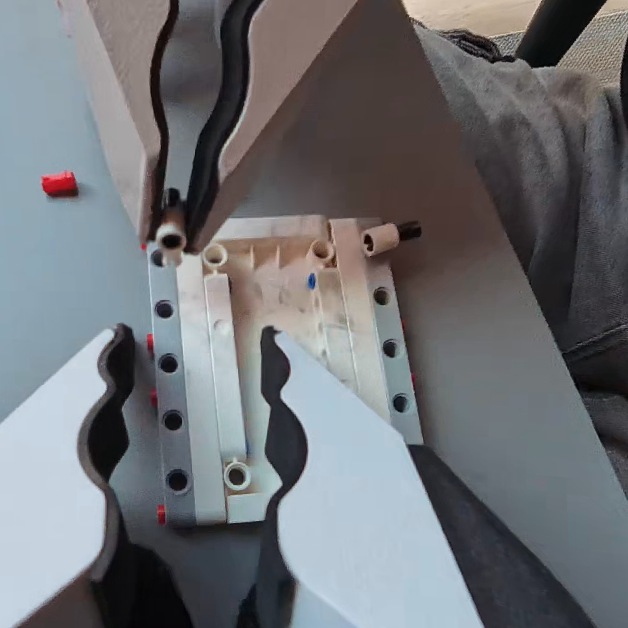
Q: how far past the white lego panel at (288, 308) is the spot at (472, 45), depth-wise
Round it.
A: approximately 0.25 m
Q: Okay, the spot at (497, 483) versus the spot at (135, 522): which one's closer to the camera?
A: the spot at (135, 522)
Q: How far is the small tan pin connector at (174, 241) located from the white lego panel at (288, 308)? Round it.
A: approximately 0.04 m
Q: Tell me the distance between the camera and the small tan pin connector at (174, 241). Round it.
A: approximately 0.13 m
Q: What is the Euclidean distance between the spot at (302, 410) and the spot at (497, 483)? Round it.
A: approximately 0.08 m
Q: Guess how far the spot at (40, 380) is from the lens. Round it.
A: approximately 0.13 m
